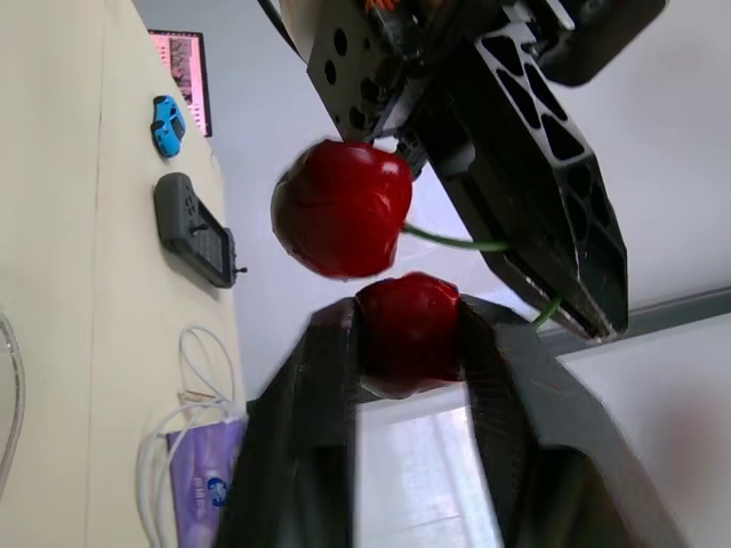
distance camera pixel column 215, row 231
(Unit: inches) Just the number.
23.5
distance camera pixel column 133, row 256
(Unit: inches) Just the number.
15.9
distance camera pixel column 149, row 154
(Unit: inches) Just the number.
19.9
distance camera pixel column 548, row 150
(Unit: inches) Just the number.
3.6
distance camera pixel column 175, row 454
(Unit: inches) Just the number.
15.0
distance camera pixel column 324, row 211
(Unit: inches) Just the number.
3.6
